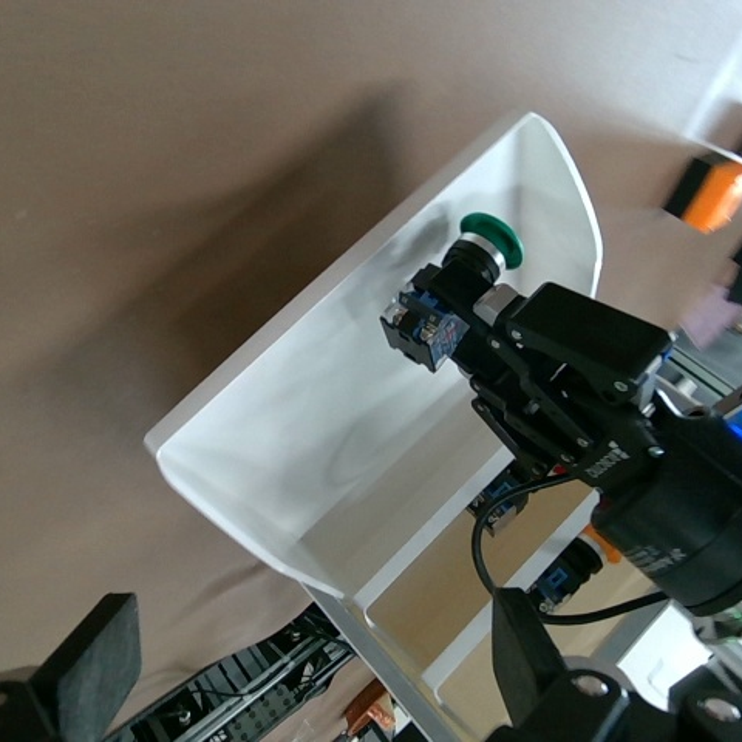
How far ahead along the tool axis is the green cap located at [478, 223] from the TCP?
Around 0.15m to go.
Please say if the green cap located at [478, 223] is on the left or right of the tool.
Easy: right.
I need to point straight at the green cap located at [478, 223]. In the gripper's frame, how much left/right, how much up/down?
The gripper should go 0.07m to the right and 0.13m up.
